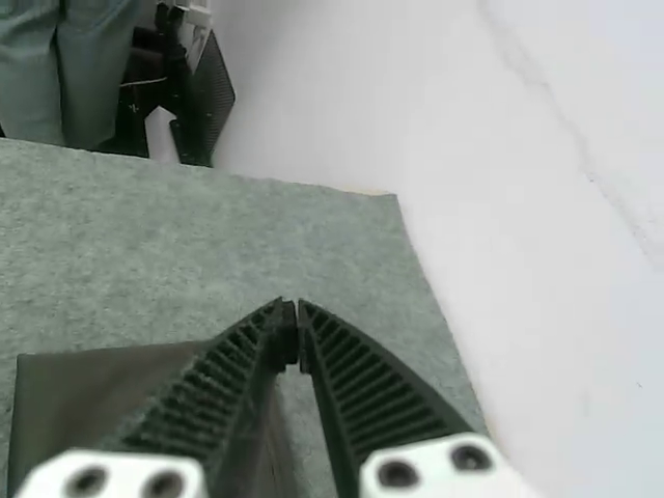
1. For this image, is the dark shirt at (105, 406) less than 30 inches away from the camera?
Yes
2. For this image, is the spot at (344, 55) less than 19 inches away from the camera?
No
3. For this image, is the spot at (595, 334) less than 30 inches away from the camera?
Yes
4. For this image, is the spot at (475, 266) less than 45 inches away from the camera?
Yes
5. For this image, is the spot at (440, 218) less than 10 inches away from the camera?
No
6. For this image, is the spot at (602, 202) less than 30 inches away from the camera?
Yes
